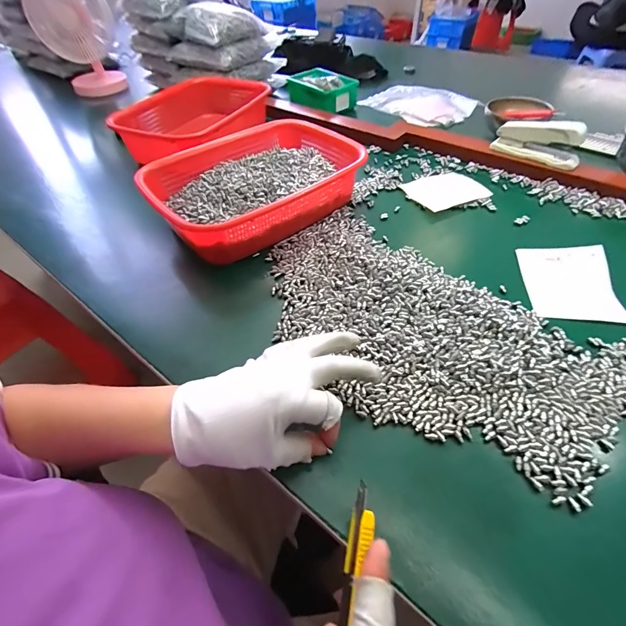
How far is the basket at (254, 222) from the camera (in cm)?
48.8
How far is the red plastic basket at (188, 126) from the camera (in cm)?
65.4
